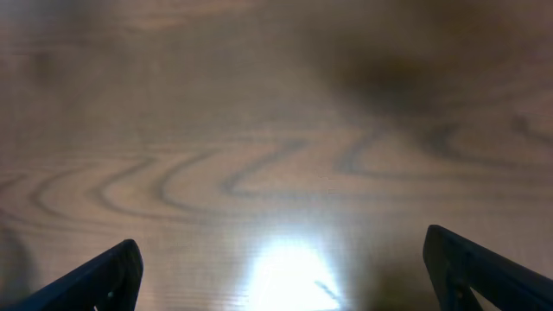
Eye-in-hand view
whats closer to the camera the surface at (518, 166) or the surface at (137, 288)
Reply in plain English.
Going with the surface at (137, 288).
Along the viewing direction, how far away is the surface at (188, 283)? Reply in plain English.
It's roughly 13.2 inches from the lens.
How far does the surface at (160, 141) lie from the point of view of this shot? Reply in plain English.
About 14.2 inches from the camera.
